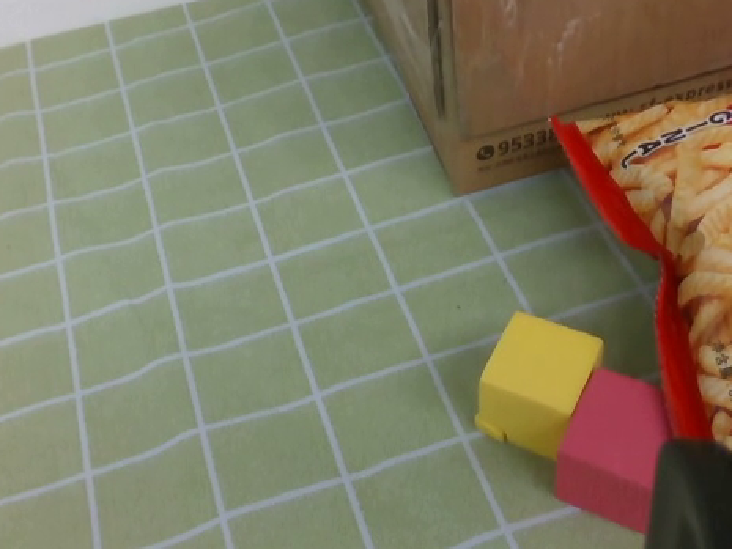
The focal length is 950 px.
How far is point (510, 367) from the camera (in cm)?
34.9
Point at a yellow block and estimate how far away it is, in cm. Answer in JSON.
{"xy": [537, 379], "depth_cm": 34.4}
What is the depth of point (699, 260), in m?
0.34
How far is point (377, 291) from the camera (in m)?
0.43
